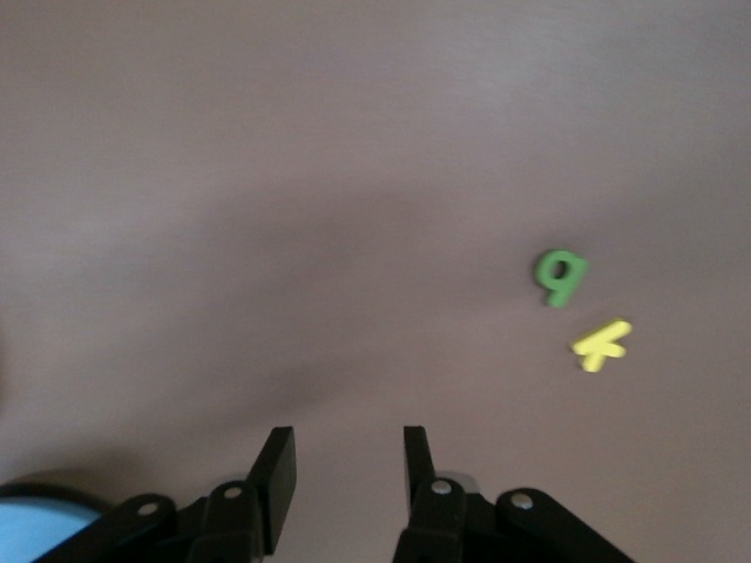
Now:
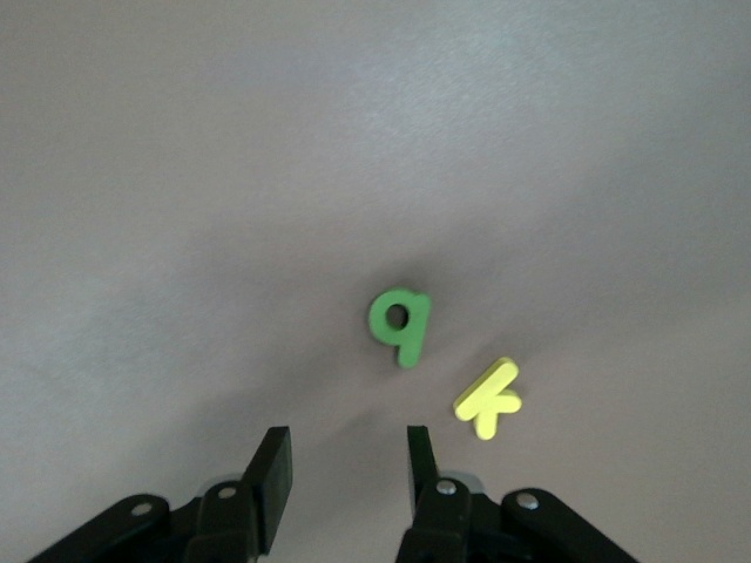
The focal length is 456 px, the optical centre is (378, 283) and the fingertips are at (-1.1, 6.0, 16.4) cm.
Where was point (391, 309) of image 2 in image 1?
[556, 263]
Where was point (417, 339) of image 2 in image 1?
[569, 288]
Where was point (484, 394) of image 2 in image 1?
[597, 340]
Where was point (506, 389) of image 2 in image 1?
[615, 340]
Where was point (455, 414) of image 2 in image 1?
[571, 349]
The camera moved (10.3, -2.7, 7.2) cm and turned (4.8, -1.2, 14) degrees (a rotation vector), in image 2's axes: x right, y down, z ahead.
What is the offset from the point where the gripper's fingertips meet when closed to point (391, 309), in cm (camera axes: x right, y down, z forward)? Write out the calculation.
Same point in image 1: (556, 263)
Lens distortion: small
Without the rotation = (556, 263) rotated by (-4.8, 1.2, -14) degrees = (561, 257)
Parallax in x = 561 − 391 = 170 px
Pixels from centre = 561 − 378 = 183 px
Depth = (focal length × move right − pixels from centre × move ahead) / parallax = (456 × 10.3 − 183 × 7.2) / 170 = (4696.8 − 1317.6) / 170 = 3379.2 / 170 = 19.9 cm
Right of the camera = (x − centre x) × depth / focal length = (391 − 378) × 19.9 / 456 = 0.6 cm
Down from the camera = (y − centre y) × depth / focal length = (309 − 283) × 19.9 / 456 = 1.1 cm
Offset = (right, down, depth) − fingertips = (0.6, 1.1, 19.9) − (-1.1, 6.0, 16.4) = (1.7, -4.9, 3.5) cm
Would closing now pinch that exact spot? no
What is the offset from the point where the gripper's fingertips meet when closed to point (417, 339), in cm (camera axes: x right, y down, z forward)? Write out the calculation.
Same point in image 1: (569, 288)
Lens distortion: small
Without the rotation = (569, 288) rotated by (-4.8, 1.2, -14) degrees = (580, 278)
Parallax in x = 580 − 417 = 163 px
Pixels from centre = 580 − 378 = 202 px
Depth = (focal length × move right − pixels from centre × move ahead) / parallax = (456 × 10.3 − 202 × 7.2) / 163 = (4696.8 − 1454.4) / 163 = 3242.4 / 163 = 19.9 cm
Right of the camera = (x − centre x) × depth / focal length = (417 − 378) × 19.9 / 456 = 1.7 cm
Down from the camera = (y − centre y) × depth / focal length = (339 − 283) × 19.9 / 456 = 2.4 cm
Offset = (right, down, depth) − fingertips = (1.7, 2.4, 19.9) − (-1.1, 6.0, 16.4) = (2.8, -3.6, 3.5) cm
Would closing now pinch that exact spot? no
